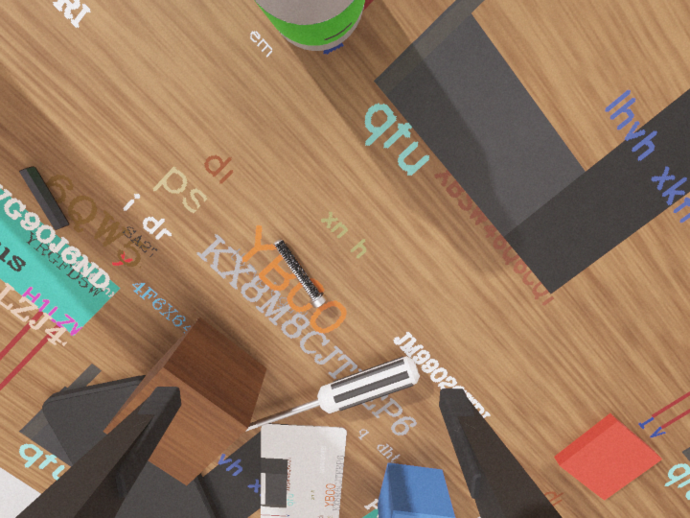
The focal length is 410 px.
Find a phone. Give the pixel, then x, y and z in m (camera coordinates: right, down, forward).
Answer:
[85, 427], at (-0.158, 0.103, 0.249)

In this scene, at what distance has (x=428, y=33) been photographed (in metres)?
0.187

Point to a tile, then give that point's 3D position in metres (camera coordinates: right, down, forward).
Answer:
(607, 457), at (0.166, 0.125, 0.258)

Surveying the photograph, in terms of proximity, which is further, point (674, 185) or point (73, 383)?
point (73, 383)

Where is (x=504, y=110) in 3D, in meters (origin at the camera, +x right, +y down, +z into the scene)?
(0.077, -0.072, 0.198)

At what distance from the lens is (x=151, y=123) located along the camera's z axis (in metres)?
0.199

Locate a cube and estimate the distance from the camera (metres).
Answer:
[207, 399], 0.192 metres

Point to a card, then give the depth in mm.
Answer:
(301, 471), 270 mm

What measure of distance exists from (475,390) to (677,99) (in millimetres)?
184

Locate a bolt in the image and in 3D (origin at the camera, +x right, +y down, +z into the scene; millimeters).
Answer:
[300, 274], at (-24, 8, 218)

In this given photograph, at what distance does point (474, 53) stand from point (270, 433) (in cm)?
24.3

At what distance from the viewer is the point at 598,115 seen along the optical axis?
0.198 meters

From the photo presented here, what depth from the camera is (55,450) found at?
0.872 ft

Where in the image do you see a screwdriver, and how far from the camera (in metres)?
[356,388], 0.232 metres

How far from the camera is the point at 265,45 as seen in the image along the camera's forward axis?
0.188 meters

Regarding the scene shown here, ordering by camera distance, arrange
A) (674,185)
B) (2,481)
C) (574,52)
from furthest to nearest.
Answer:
(2,481), (674,185), (574,52)

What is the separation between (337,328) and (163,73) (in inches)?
6.20

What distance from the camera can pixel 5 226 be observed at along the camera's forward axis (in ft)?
0.710

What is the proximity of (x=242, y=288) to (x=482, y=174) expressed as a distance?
0.141 metres

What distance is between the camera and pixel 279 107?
7.76 inches

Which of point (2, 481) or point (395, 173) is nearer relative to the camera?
point (395, 173)

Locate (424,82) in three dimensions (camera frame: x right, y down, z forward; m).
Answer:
(0.037, -0.083, 0.193)

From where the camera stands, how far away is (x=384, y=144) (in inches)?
7.98
